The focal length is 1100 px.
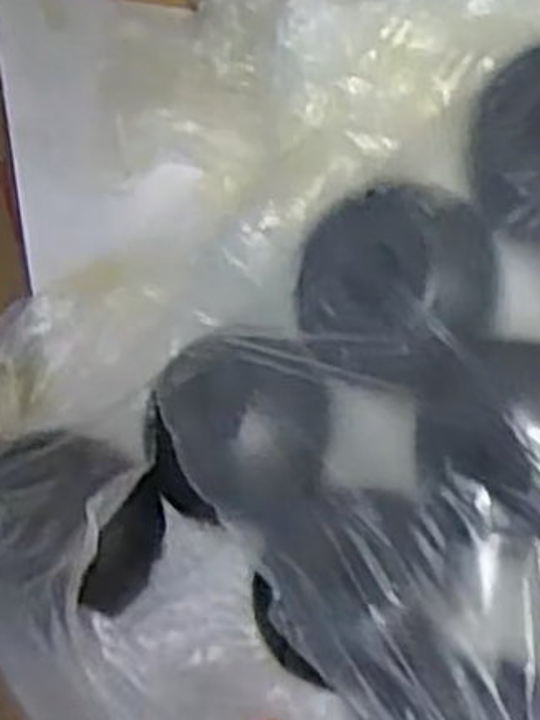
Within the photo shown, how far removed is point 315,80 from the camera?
80.5cm

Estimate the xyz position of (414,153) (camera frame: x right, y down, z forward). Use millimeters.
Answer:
(93, -127, 725)

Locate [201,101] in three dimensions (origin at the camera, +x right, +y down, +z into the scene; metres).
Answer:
(-0.052, -0.205, 0.972)

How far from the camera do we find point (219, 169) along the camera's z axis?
0.988 meters

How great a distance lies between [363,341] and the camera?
66.4 centimetres

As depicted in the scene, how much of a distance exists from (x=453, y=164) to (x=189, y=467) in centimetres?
24.7

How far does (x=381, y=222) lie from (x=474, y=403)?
0.448 ft

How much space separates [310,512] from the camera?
2.129 feet

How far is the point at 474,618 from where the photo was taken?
23.14 inches

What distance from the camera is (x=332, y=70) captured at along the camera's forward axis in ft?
2.616

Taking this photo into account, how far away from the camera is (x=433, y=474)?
614mm

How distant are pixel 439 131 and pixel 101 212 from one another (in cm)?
35.2

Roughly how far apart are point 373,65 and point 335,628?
1.260 feet

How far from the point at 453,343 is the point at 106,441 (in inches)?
9.39

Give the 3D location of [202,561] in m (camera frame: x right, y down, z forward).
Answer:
(-0.047, 0.140, 0.760)

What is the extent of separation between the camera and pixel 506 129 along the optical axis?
2.218 feet

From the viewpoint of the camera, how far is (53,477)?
0.702m

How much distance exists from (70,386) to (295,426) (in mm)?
220
